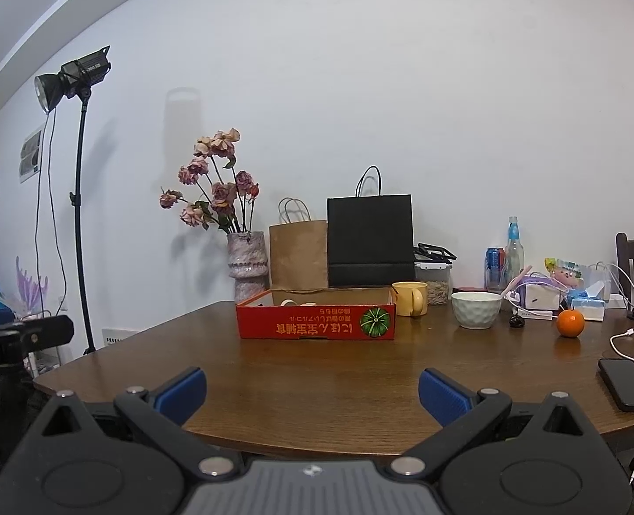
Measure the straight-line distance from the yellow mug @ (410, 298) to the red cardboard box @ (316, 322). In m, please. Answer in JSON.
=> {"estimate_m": 0.284}
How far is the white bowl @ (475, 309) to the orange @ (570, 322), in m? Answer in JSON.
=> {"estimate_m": 0.217}
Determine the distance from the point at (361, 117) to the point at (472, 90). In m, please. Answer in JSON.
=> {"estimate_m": 0.417}
